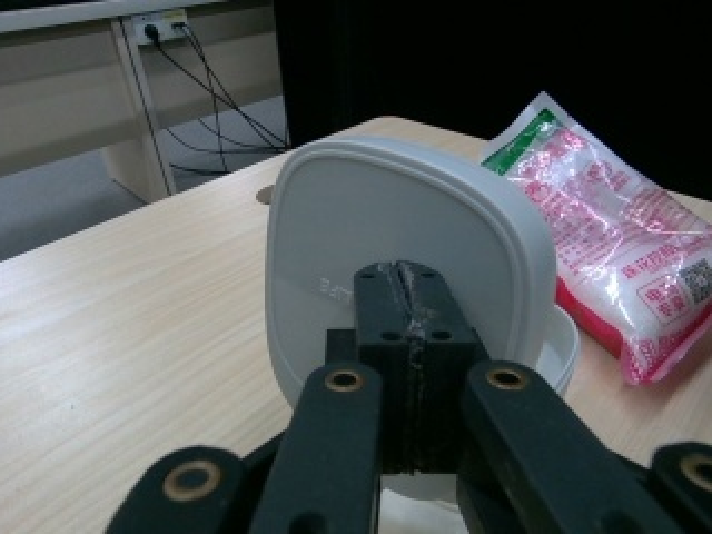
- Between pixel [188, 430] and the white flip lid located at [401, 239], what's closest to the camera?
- the white flip lid located at [401, 239]
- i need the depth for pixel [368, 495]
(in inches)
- 2.0 in
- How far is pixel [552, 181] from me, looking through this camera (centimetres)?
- 35.0 cm
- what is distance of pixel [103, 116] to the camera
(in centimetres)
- 137.9 cm
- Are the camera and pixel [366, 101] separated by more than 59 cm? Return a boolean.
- true
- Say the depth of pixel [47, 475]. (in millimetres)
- 241 mm
